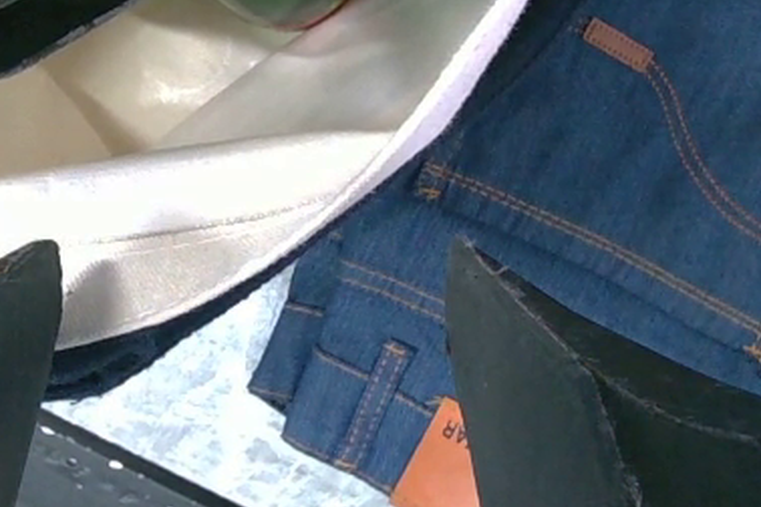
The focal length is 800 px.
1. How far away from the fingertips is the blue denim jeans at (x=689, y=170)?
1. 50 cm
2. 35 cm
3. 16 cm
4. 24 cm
4. 24 cm
